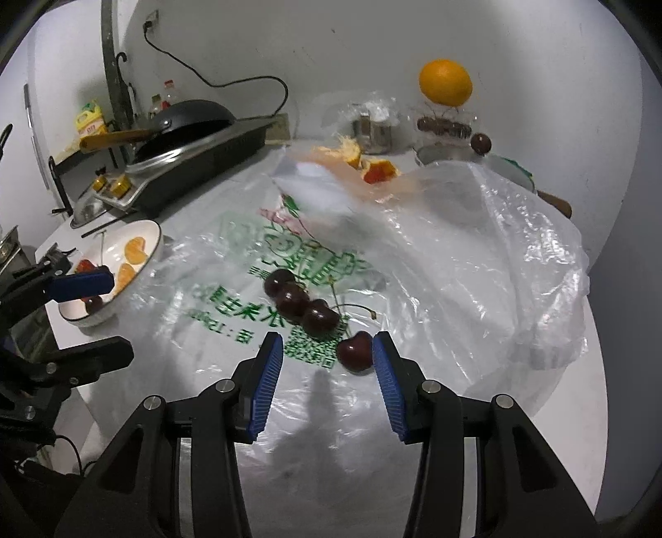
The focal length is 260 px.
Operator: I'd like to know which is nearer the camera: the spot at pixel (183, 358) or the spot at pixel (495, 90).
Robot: the spot at pixel (183, 358)
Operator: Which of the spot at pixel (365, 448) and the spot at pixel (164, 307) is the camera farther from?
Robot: the spot at pixel (164, 307)
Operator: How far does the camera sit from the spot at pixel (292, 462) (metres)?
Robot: approximately 0.121m
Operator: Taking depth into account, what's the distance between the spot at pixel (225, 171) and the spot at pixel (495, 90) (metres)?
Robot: approximately 0.614m
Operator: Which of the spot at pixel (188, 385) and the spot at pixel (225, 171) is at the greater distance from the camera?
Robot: the spot at pixel (225, 171)
